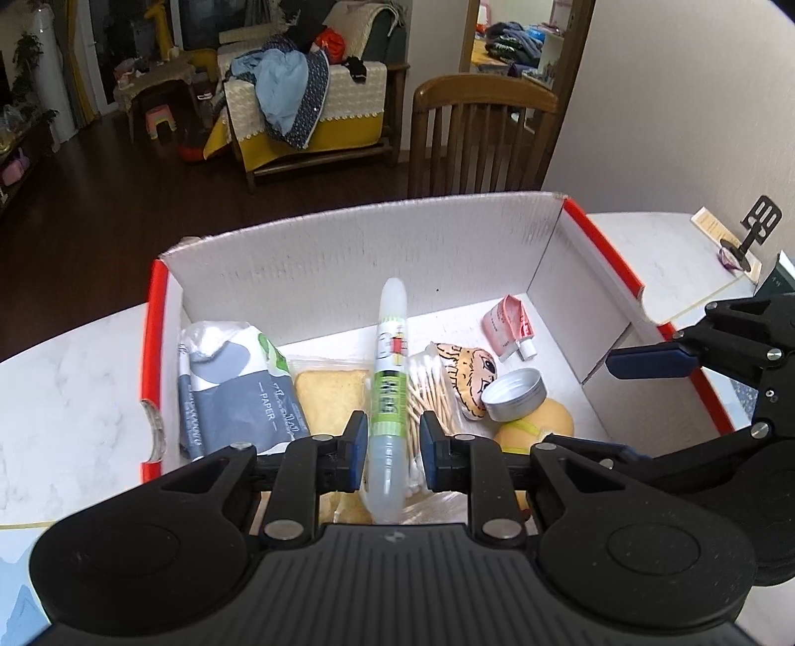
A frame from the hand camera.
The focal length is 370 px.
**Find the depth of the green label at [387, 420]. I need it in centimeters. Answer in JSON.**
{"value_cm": 14.9}

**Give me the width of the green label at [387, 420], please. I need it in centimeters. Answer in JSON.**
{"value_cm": 1.4}

